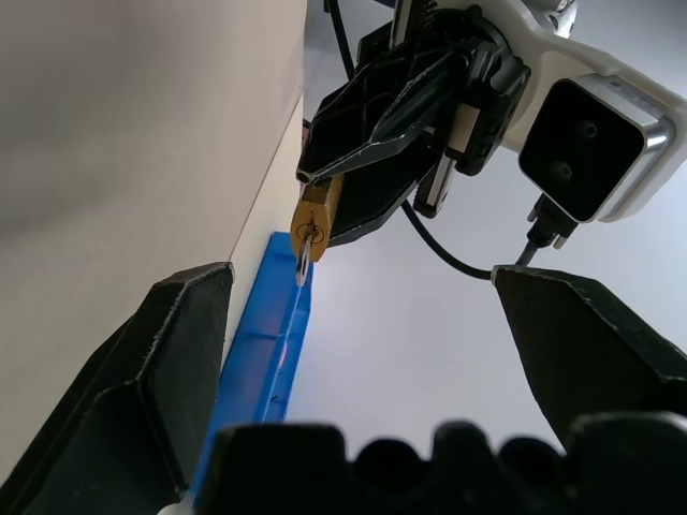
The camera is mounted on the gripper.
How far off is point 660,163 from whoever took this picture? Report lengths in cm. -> It's roughly 13.3cm from the lens.
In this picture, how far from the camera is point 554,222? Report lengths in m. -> That's 0.173m.
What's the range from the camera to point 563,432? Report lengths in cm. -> It's about 7.6cm away.
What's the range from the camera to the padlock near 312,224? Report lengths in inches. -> Maybe 4.4in.
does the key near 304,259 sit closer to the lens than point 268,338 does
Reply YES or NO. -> YES.
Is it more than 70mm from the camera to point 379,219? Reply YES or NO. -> YES.
